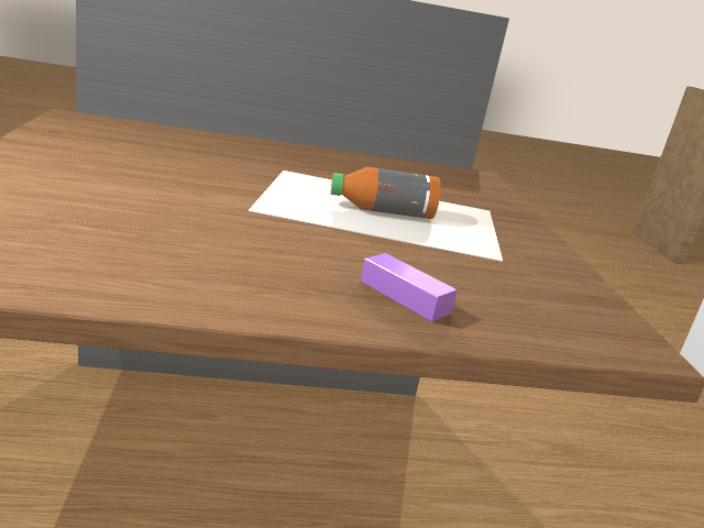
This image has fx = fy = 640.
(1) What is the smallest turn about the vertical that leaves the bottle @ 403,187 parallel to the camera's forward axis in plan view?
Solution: 82°
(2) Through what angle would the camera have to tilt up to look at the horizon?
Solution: 23°
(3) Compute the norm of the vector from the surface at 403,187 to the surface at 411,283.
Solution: 26.4 cm
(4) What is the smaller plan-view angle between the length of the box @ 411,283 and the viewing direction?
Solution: 50°
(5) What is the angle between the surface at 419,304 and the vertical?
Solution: 0°
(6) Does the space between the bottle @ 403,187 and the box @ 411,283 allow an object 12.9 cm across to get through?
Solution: yes
